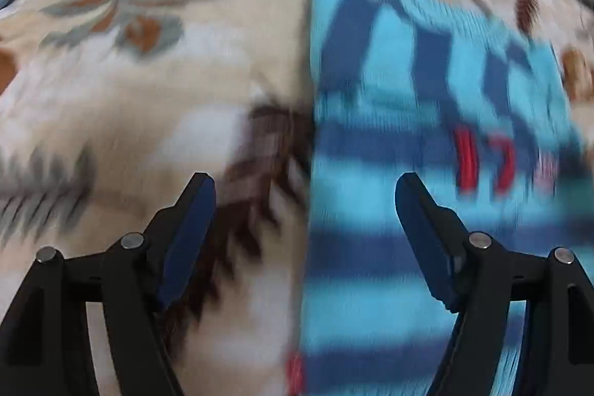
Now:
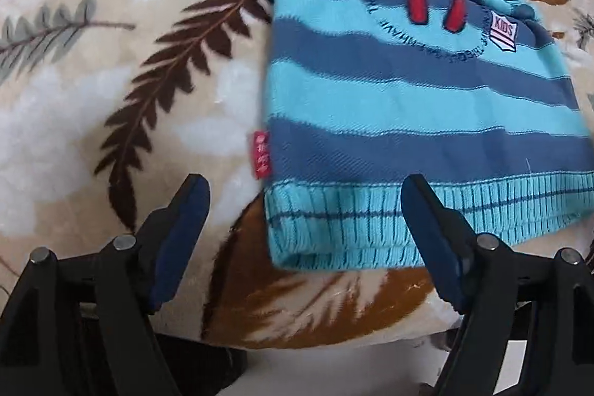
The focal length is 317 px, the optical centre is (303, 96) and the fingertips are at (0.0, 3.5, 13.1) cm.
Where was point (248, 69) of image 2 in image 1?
[280, 278]
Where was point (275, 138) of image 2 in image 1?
[310, 360]
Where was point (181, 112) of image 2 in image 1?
[210, 331]
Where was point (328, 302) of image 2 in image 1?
out of view
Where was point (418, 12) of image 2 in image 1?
[468, 175]
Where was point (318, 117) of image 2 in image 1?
[351, 328]
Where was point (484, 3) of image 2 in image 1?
[533, 145]
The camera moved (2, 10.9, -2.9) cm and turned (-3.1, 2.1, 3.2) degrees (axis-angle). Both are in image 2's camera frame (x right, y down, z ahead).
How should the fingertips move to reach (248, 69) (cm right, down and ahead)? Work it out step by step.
Same point in image 1: (280, 278)
Lens distortion: too large to triangulate
Depth ≈ 18.7 cm
Right of the camera = (x − centre x) × depth ÷ focal length = (248 − 303) × 18.7 ÷ 317 = -3.2 cm
Down from the camera = (y − centre y) × depth ÷ focal length = (69 − 96) × 18.7 ÷ 317 = -1.6 cm
From the fingertips = (right, down, depth) − fingertips = (-3.2, -1.6, 18.7) − (0.0, 3.5, 13.1) = (-3.2, -5.1, 5.6) cm
Is that point where the fingertips would close? no
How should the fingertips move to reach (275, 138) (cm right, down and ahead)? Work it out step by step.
Same point in image 1: (310, 360)
Lens distortion: too large to triangulate
Depth ≈ 15.3 cm
Right of the camera = (x − centre x) × depth ÷ focal length = (275 − 303) × 15.3 ÷ 317 = -1.4 cm
Down from the camera = (y − centre y) × depth ÷ focal length = (138 − 96) × 15.3 ÷ 317 = 2.0 cm
From the fingertips = (right, down, depth) − fingertips = (-1.4, 2.0, 15.3) − (0.0, 3.5, 13.1) = (-1.4, -1.5, 2.2) cm
Is that point where the fingertips would close? no
